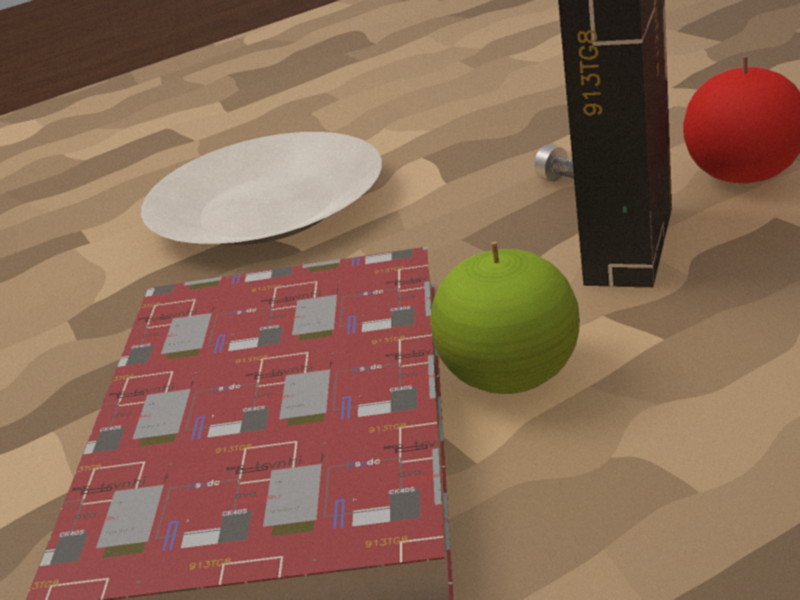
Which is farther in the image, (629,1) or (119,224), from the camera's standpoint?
(119,224)

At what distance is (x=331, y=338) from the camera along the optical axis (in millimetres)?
525

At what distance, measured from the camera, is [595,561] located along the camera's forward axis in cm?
40.6

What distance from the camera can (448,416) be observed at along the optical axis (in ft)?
1.634

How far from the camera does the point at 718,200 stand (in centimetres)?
63.2

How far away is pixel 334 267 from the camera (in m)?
0.587

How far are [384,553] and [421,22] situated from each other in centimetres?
74.0

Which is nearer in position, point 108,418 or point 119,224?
point 108,418

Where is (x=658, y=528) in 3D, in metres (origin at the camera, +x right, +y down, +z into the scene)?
(0.102, 0.090, 0.415)

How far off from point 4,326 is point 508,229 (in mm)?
316

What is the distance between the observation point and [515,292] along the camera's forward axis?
0.468 m

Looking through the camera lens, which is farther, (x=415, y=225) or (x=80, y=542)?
(x=415, y=225)

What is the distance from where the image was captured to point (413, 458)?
17.17 inches

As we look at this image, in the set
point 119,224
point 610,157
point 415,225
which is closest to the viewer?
point 610,157

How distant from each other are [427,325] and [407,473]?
0.109m

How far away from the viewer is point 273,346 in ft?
1.731

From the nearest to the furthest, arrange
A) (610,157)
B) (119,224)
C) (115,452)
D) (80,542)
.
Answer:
(80,542), (115,452), (610,157), (119,224)

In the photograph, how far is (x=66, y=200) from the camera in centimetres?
80.0

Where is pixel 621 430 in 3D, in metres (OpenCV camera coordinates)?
(0.099, 0.058, 0.469)

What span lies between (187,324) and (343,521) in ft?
0.623

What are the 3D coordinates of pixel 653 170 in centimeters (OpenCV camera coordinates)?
(13.2, -6.7, 54.5)

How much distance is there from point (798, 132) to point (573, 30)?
187 mm

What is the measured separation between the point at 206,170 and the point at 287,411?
13.16 inches
